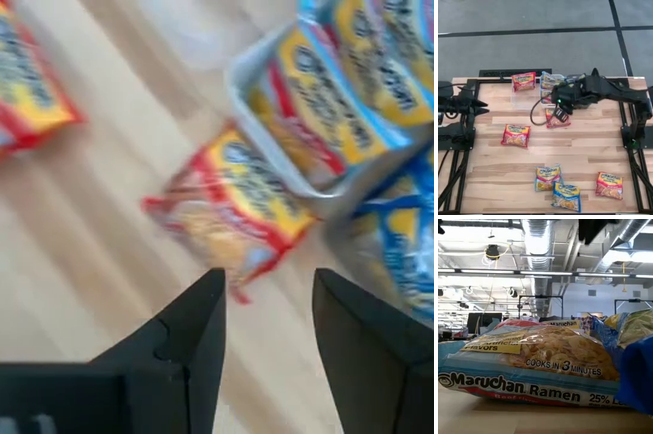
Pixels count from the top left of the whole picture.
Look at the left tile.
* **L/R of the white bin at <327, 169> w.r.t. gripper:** right
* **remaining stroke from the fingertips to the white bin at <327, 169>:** 9 inches
